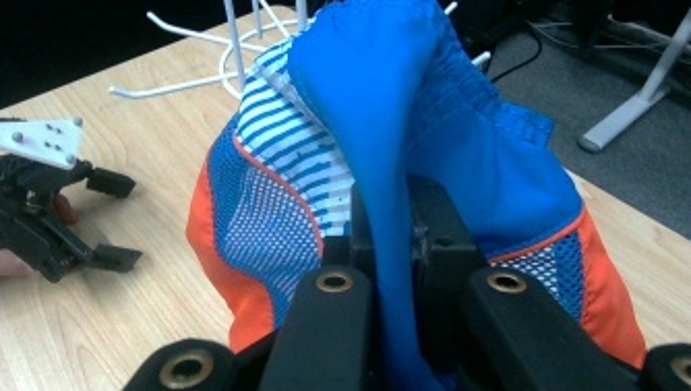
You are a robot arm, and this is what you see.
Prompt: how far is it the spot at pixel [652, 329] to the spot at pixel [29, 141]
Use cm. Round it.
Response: Best guess: 51 cm.

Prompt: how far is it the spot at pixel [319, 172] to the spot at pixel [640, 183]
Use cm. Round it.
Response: Best guess: 147 cm.

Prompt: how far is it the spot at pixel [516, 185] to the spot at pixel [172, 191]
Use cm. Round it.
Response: Best guess: 41 cm.

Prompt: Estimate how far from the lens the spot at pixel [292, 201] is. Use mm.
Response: About 124 mm from the camera.

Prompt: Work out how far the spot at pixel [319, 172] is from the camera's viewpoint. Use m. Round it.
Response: Roughly 0.12 m from the viewpoint.

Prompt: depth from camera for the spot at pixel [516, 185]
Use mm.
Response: The camera is 125 mm from the spot at pixel [516, 185].

